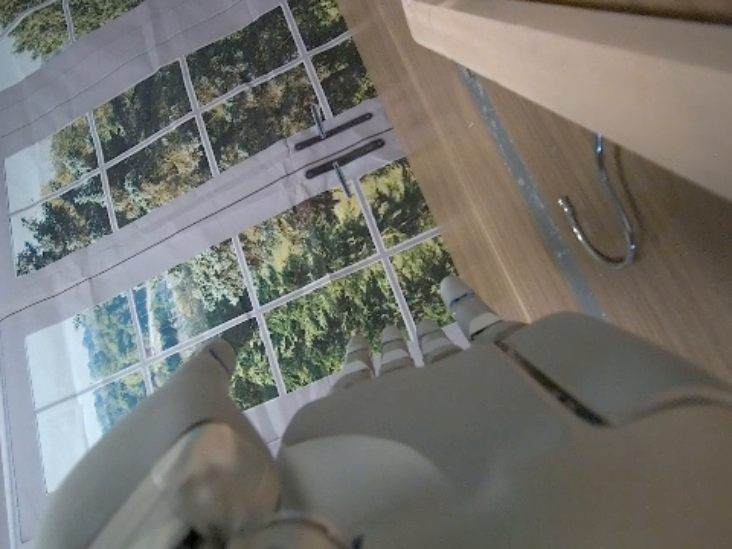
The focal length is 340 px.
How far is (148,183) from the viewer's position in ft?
1.79

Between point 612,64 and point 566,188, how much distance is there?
8.2 cm

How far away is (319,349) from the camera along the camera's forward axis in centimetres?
47.5

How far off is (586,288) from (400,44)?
0.884 feet

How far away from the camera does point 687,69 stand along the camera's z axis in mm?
85

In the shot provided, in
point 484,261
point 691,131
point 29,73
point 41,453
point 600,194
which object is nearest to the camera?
point 691,131

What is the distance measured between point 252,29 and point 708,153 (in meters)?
0.67

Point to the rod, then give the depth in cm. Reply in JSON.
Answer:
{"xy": [616, 77], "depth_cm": 10.4}

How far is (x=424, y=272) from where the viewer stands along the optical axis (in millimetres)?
483

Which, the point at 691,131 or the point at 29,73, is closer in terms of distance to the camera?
the point at 691,131

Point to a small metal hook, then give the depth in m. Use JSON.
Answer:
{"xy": [630, 238], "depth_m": 0.148}

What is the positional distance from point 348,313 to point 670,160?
0.40m

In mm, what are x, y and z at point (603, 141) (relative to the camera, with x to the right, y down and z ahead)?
(92, -48, 145)

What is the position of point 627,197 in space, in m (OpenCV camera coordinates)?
(0.101, -0.027, 0.145)

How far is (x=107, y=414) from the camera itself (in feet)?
1.58

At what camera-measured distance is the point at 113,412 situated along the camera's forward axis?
48.3 centimetres

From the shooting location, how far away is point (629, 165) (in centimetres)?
13.8

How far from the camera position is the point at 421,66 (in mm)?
306

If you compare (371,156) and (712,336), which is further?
(371,156)
